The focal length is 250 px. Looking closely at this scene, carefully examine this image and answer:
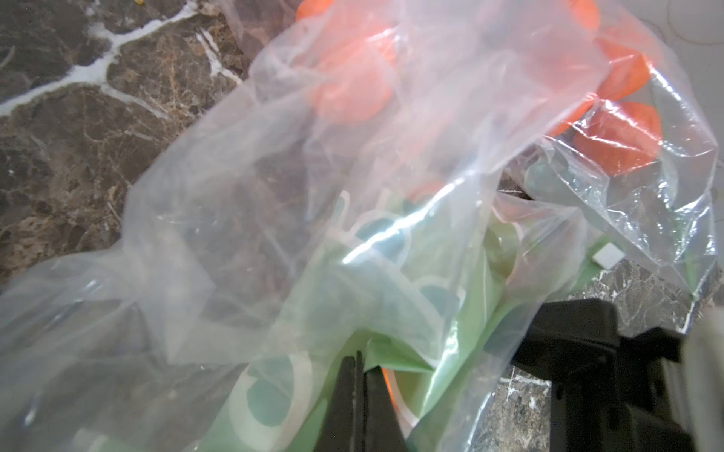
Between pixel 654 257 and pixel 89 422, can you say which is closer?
pixel 89 422

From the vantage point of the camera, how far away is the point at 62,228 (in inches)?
5.32

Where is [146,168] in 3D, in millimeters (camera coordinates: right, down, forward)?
(-127, -32, 152)

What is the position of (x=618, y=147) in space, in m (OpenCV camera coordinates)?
(0.201, -0.056, 0.196)

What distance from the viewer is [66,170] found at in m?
0.139

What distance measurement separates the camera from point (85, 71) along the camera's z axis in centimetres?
14.9

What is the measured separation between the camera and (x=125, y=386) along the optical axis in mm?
133

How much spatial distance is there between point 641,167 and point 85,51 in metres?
0.390

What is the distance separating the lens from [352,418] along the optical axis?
6.7 cm

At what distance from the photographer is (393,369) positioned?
0.305 feet

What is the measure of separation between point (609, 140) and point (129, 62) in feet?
1.115

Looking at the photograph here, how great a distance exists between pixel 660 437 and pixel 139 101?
28.4cm

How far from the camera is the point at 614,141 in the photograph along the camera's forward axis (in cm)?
19.5

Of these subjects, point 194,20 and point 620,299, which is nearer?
point 194,20

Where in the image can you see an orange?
[353,90]

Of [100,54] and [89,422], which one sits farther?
[100,54]

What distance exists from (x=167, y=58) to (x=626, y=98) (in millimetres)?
330

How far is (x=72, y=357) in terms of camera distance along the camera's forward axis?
0.416ft

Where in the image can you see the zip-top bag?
[273, 234]
